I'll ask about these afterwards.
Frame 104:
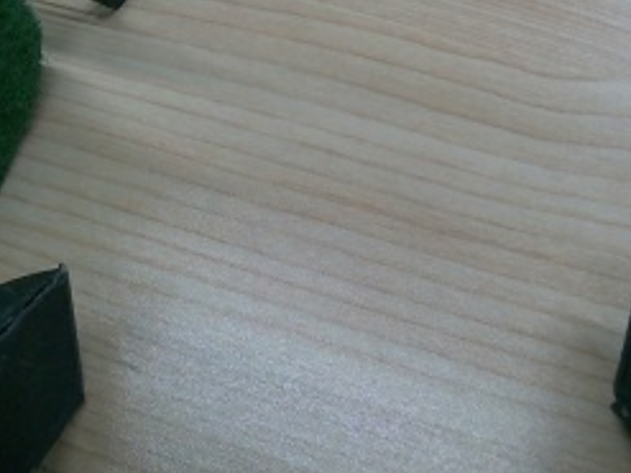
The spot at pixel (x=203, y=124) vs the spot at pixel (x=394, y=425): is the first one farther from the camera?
yes

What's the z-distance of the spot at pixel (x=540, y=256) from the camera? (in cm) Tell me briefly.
It's roughly 10.9 centimeters from the lens.

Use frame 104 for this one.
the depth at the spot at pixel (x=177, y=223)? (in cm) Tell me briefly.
I'd estimate 11.0 centimeters.

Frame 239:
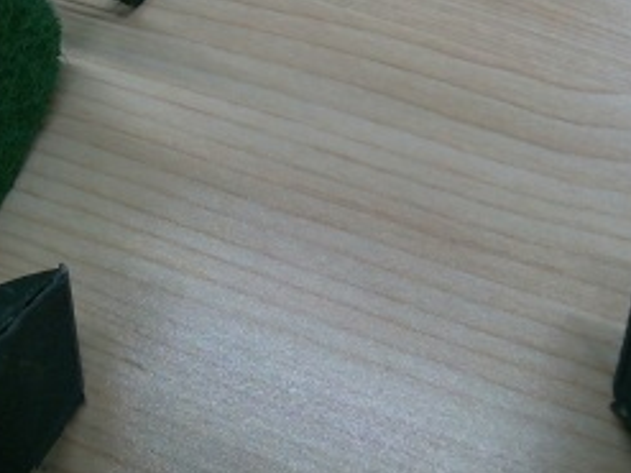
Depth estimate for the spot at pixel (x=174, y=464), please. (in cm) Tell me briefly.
8.9 centimeters from the camera.

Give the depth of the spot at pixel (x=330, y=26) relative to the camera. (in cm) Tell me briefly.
It's about 13.8 centimeters away.

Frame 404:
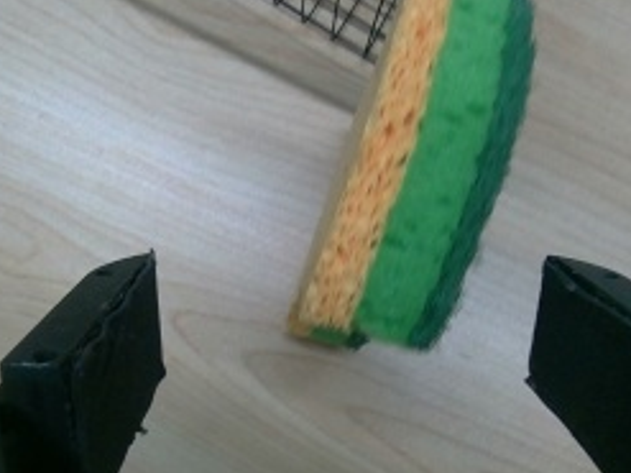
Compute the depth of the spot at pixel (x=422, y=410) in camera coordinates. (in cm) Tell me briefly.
Roughly 18.7 centimeters from the viewpoint.

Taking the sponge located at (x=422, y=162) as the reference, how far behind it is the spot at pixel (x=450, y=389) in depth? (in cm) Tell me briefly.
8.9 centimeters.

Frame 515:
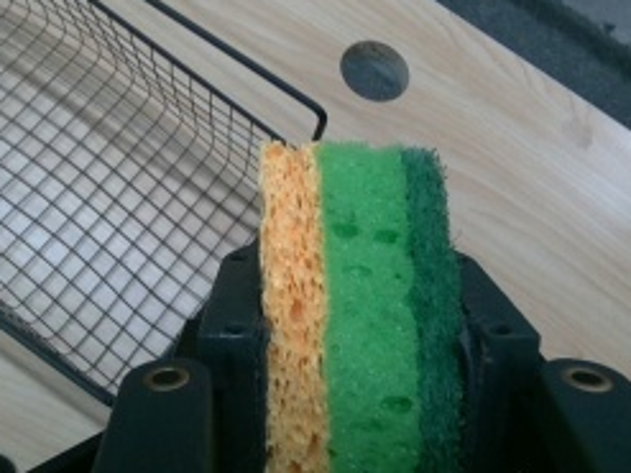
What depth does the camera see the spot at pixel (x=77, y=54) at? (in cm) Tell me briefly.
I'd say 34.2 centimeters.

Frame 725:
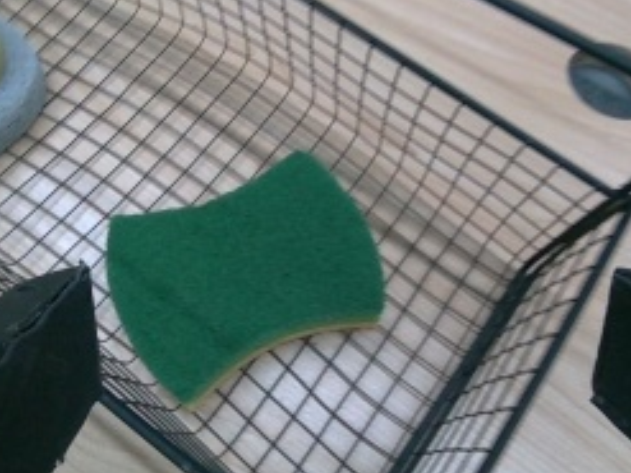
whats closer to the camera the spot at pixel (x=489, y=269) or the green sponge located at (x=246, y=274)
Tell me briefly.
The closer one is the green sponge located at (x=246, y=274).

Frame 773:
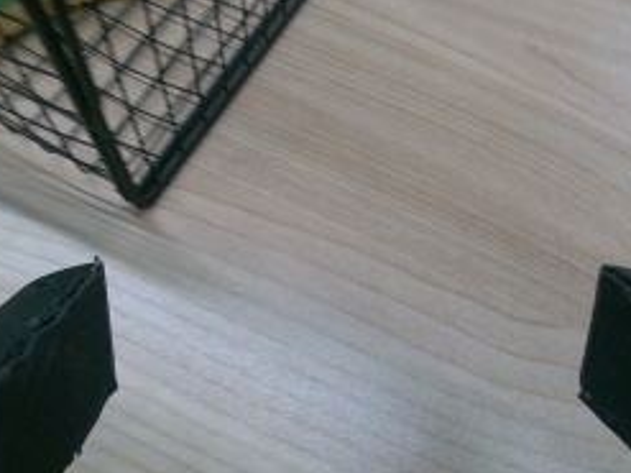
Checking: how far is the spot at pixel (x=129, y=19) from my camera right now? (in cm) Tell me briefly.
The spot at pixel (x=129, y=19) sits about 18.9 centimeters away.

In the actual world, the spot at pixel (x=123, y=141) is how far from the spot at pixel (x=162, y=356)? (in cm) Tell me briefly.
That's roughly 6.7 centimeters.

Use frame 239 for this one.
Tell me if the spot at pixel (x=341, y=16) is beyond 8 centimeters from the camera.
yes

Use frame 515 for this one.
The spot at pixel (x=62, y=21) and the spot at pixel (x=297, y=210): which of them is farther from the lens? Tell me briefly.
The spot at pixel (x=62, y=21) is further away.

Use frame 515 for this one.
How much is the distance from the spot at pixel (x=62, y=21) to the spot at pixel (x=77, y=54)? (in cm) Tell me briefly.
Straight line: 2.6 centimeters.

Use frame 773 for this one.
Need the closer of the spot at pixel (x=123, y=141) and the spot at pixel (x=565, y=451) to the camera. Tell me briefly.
That would be the spot at pixel (x=565, y=451).

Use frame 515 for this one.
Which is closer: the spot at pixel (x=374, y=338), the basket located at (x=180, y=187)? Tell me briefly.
The spot at pixel (x=374, y=338) is the nearer one.

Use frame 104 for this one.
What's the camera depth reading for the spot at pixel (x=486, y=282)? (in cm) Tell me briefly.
Approximately 10.6 centimeters.

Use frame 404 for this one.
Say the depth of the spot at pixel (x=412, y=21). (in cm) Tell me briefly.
It's roughly 10.5 centimeters from the lens.

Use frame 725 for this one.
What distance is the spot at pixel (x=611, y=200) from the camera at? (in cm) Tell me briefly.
Roughly 17.9 centimeters from the viewpoint.

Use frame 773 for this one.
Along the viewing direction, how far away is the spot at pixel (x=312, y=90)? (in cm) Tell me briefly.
It's 18.1 centimeters away.

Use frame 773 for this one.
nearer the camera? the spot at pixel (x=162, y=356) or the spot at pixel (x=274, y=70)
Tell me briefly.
The spot at pixel (x=162, y=356) is in front.

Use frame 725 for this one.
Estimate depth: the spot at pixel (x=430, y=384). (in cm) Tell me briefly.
22.2 centimeters.

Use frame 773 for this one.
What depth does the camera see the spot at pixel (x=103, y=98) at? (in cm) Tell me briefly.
The depth is 17.4 centimeters.

